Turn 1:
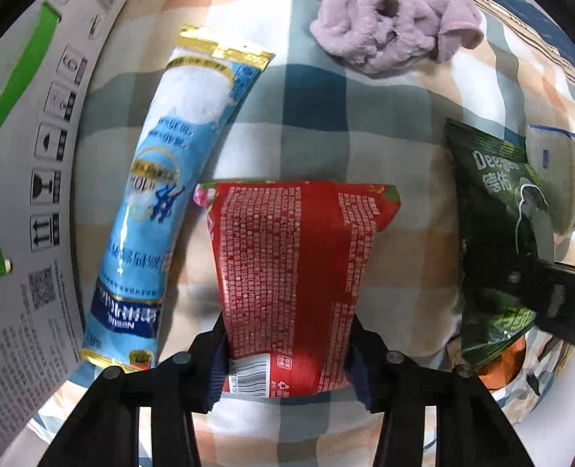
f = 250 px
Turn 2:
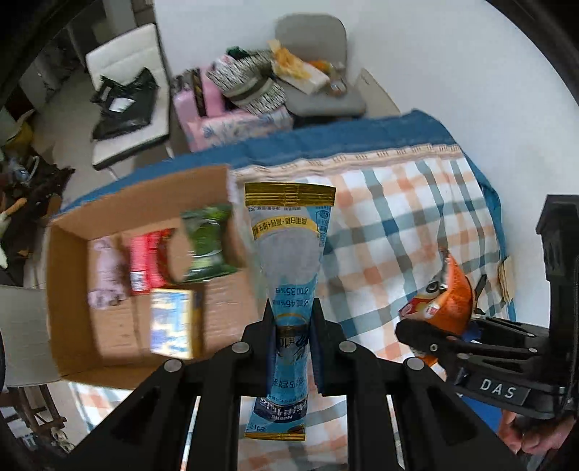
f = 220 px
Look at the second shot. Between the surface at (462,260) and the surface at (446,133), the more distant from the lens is the surface at (446,133).
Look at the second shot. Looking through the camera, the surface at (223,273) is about 29.1 centimetres away.
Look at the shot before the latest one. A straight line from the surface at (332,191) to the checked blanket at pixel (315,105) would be 4.4 centimetres long.
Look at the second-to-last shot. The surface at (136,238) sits 8.4 centimetres from the camera.
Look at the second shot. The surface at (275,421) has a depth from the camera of 9.5 centimetres.
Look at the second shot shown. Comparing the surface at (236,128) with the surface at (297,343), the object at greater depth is the surface at (236,128).
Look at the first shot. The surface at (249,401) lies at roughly 11.9 centimetres from the camera.
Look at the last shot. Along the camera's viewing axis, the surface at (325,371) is 6.6 centimetres out.
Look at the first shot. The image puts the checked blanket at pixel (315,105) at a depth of 10.1 centimetres.
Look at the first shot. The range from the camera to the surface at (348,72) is 9.9 centimetres.
